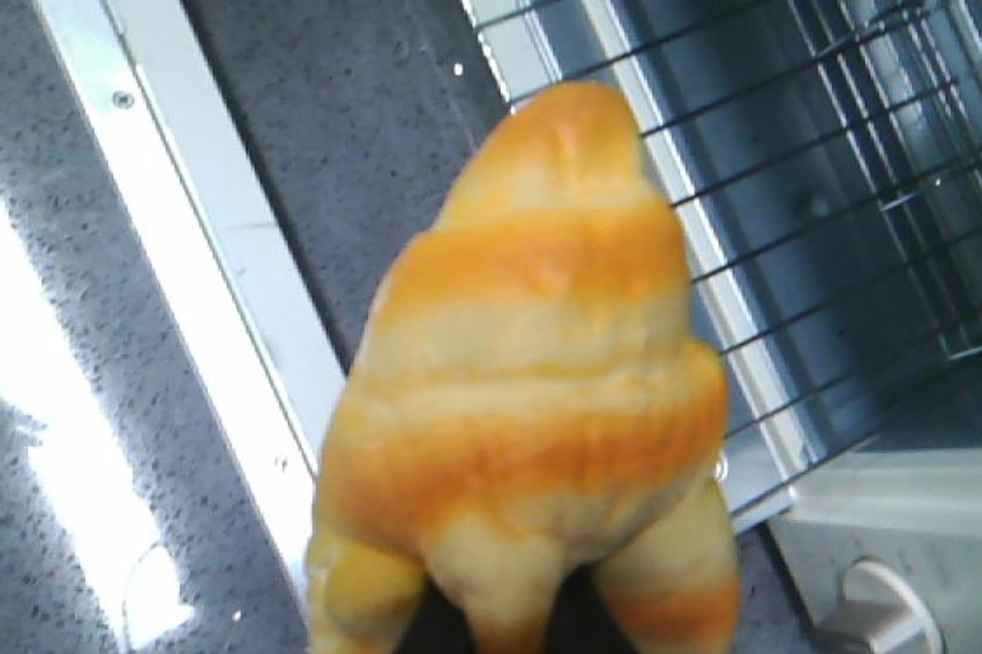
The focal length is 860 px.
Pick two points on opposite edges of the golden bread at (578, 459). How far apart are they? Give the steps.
True size ≈ 5.7 cm
Edge pixels: (321, 459), (719, 459)
Apparent size = 719 − 321 = 398 px
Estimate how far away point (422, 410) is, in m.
0.107
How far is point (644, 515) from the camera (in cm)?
11.5
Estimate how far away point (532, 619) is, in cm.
9.6
